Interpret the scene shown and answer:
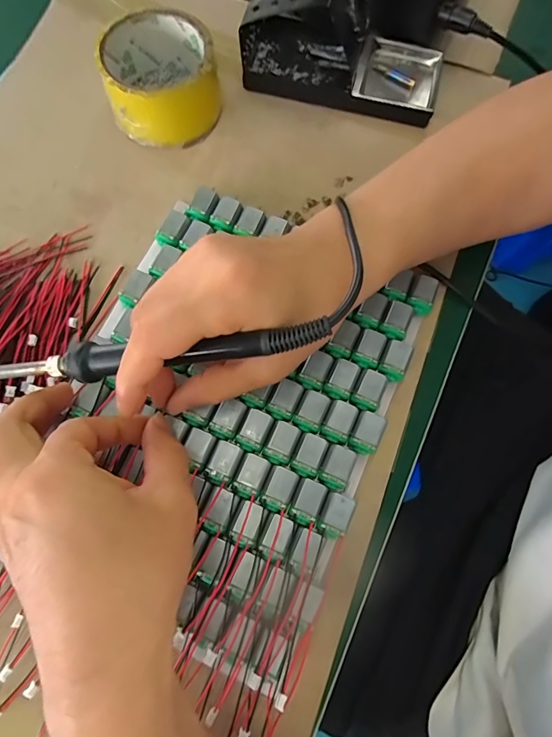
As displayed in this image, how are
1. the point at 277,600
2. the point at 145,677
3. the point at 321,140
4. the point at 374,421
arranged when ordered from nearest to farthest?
the point at 145,677, the point at 277,600, the point at 374,421, the point at 321,140

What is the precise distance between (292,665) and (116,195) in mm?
343

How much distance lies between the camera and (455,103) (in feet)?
1.186

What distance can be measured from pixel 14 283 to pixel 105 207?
89mm

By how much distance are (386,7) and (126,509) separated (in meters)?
0.445

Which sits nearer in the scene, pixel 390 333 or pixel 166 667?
pixel 166 667

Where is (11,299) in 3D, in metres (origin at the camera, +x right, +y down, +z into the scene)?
(-0.185, -0.048, 0.289)

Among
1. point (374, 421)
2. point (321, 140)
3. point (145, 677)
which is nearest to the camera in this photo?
point (145, 677)

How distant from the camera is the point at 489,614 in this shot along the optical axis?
1.135ft

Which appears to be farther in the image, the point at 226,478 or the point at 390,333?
the point at 390,333

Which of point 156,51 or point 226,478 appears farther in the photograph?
point 156,51

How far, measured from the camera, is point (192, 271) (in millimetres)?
191

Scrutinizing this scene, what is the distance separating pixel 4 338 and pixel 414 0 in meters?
0.416

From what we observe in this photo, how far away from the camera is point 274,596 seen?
235 mm

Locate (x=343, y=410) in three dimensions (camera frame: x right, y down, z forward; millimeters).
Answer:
(44, 28, 266)

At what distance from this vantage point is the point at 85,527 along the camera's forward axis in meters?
0.160

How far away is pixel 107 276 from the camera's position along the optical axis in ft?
1.003

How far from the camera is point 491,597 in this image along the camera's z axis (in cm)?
35.5

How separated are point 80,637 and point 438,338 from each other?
0.283m

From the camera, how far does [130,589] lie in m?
0.157

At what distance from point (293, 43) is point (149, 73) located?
0.427 feet

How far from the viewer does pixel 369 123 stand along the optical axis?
0.350 meters

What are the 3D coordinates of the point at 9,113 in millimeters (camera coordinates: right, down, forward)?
(-226, -216, 355)
